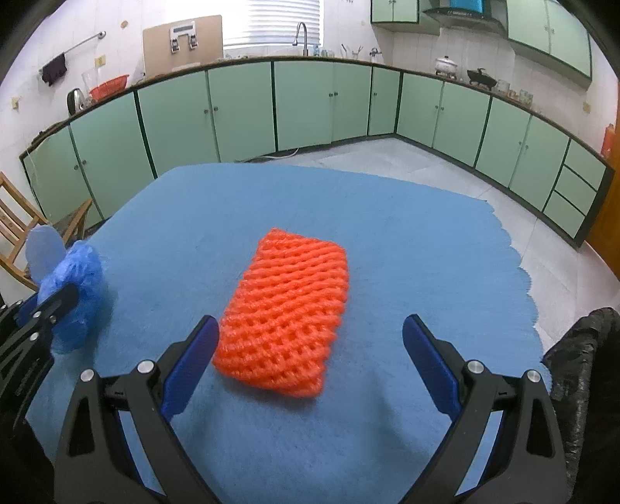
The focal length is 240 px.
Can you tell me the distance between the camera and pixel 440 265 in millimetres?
203

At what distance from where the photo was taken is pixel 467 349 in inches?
5.57

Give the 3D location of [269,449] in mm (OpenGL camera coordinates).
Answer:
(-25, -115, -103)

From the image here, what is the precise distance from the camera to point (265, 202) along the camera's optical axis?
28.3 centimetres

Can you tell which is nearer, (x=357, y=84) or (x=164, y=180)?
(x=164, y=180)

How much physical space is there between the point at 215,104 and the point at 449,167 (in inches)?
72.82

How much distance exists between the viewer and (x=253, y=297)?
0.463ft

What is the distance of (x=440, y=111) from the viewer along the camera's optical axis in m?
1.608

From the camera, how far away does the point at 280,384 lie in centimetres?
11.0

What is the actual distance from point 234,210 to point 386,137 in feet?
7.747

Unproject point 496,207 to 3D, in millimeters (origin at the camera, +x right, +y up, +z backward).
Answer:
(1286, 318, -1264)

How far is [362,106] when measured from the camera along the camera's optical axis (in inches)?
68.71

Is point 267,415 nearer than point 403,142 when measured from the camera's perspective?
Yes

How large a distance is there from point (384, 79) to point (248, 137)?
1375 mm

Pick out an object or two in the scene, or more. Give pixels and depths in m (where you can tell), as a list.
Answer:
- blue cloth [388, 240]: 0.230 m
- black bin bag [581, 349]
- orange foam net [286, 314]

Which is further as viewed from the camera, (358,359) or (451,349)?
(358,359)

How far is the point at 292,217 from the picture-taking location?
26.0 centimetres

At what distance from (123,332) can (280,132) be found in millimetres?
1673
